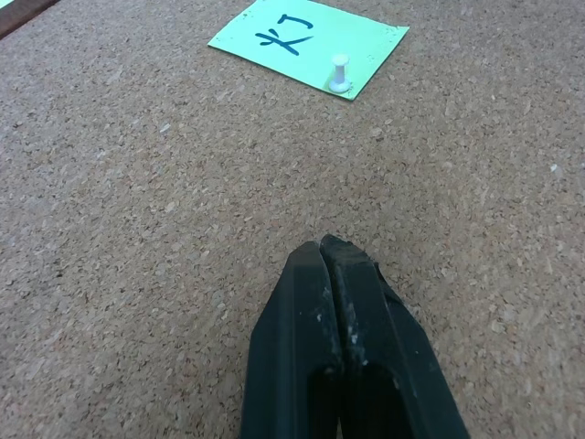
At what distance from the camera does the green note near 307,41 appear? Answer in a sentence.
Measured from the camera, the green note near 307,41 is 0.158 m away.

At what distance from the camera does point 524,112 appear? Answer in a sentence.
Measured from the camera, point 524,112 is 0.132 m away.

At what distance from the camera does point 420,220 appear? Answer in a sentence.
Measured from the camera, point 420,220 is 0.111 m away.

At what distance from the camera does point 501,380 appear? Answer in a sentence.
Measured from the camera, point 501,380 is 0.088 m away.

